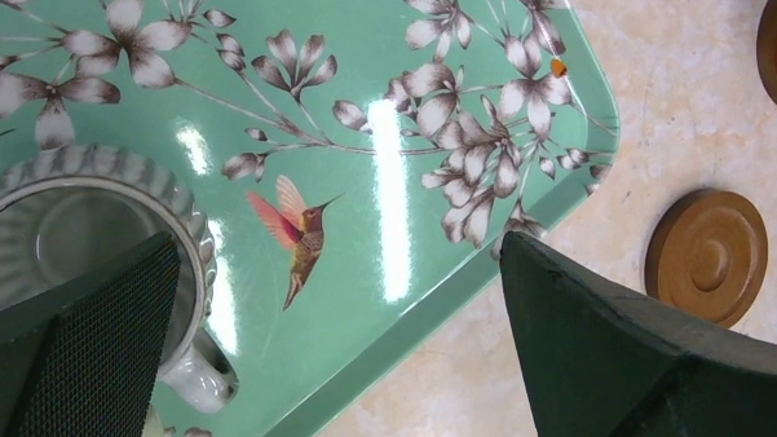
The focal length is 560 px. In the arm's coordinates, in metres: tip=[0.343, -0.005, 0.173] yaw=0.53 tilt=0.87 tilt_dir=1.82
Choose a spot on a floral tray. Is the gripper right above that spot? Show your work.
Floral tray: pixel (331, 48)
Where the gripper would land: (249, 199)
Error right in the image ≈ 0.043 m
Error up in the image ≈ 0.080 m
Image right, in the arm's axes = (cos(yaw), sin(yaw)) = (cos(0.53), sin(0.53)) = (0.863, 0.506)
Image up, in the arm's axes = (-sin(yaw), cos(yaw)) = (-0.506, 0.863)
Move = error right × image right + error up × image up = 0.043 × (0.863, 0.506) + 0.080 × (-0.506, 0.863) = (-0.003, 0.091) m
Target = tip + move = (0.343, -0.005) + (-0.003, 0.091) = (0.340, 0.086) m
Length of the move = √((-0.003)² + 0.091²) = 0.091 m
Lined up (within 0.02 m)? 0.091 ≥ 0.02, so no
